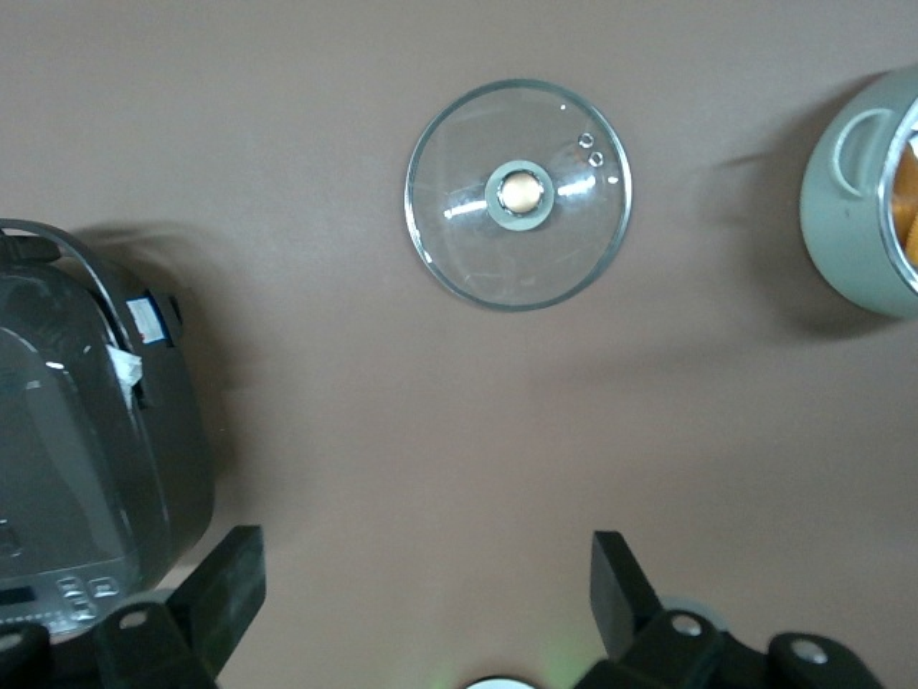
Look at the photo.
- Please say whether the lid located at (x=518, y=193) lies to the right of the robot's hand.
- Yes
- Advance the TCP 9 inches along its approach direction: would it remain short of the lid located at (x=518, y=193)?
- Yes
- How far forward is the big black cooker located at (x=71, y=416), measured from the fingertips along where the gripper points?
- Approx. 30.0 centimeters.
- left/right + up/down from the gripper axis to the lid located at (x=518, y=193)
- It's 6.4 centimeters right and 18.3 centimeters up in the gripper's frame.
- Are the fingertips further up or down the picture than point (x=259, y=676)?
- In the picture, the fingertips appear further up.
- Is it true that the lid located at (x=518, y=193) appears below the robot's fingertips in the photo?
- No.
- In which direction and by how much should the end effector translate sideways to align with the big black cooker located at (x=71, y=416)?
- About 32.2 centimeters left.
